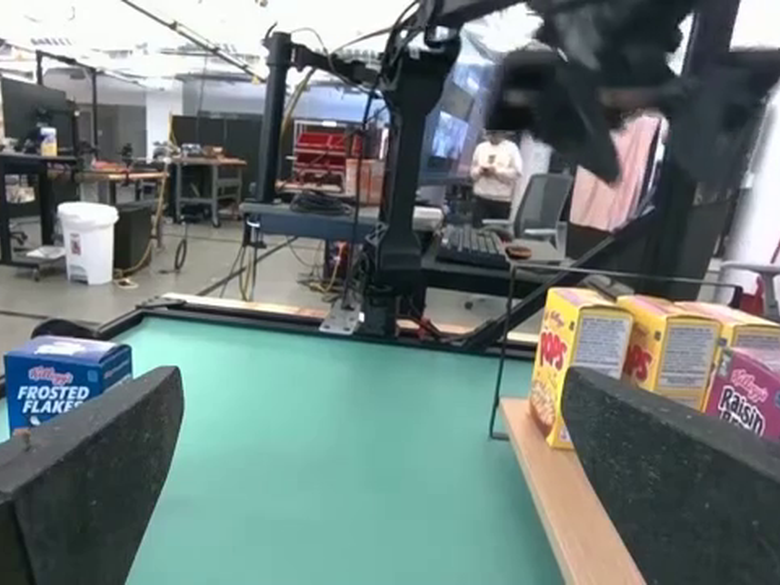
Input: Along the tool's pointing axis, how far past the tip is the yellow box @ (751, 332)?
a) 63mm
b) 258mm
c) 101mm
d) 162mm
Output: b) 258mm
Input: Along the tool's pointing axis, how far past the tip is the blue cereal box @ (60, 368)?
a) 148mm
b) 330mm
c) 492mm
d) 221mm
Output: d) 221mm
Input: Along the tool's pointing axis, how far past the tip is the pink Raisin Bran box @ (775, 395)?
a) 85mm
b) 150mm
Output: b) 150mm
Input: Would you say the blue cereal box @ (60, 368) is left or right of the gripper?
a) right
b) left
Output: b) left
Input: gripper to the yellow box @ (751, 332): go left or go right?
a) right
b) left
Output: a) right
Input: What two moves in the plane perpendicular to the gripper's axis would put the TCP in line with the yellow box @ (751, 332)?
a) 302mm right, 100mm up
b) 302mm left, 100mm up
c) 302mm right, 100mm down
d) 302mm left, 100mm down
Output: c) 302mm right, 100mm down
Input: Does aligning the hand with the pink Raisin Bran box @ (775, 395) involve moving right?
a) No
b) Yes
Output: b) Yes
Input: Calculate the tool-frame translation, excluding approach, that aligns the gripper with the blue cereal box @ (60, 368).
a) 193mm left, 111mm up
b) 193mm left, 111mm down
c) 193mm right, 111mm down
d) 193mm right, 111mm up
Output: b) 193mm left, 111mm down
